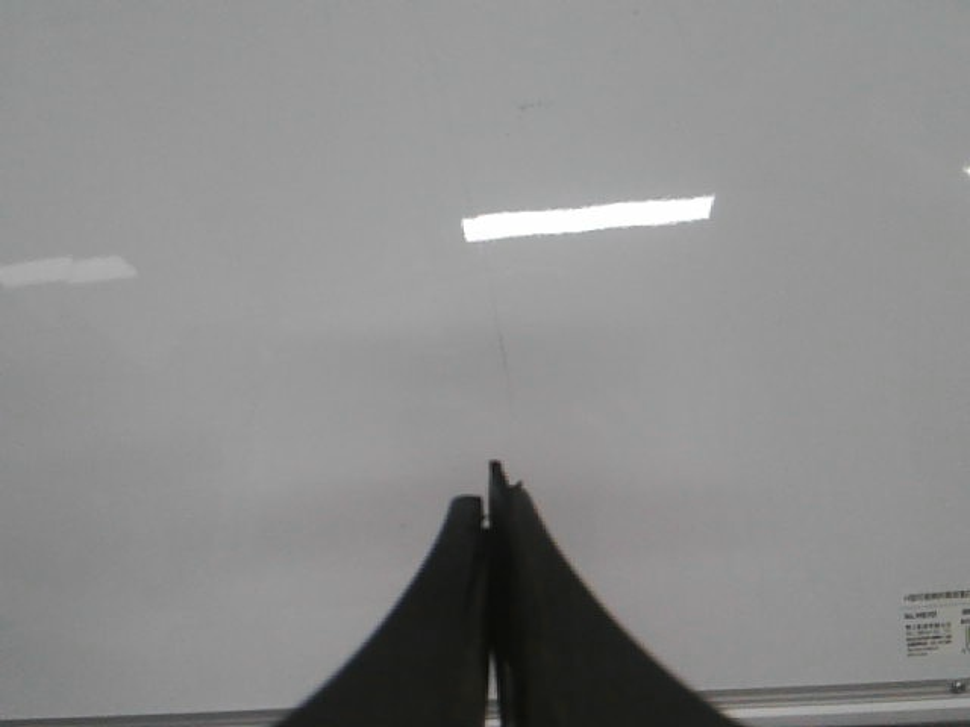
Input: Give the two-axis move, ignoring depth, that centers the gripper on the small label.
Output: right: 18.1 cm and down: 14.1 cm
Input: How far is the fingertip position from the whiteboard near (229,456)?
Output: about 22.9 cm
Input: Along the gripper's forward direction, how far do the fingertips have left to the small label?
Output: about 15.0 cm
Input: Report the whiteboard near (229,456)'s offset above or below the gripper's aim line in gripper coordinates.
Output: down: 8.4 cm
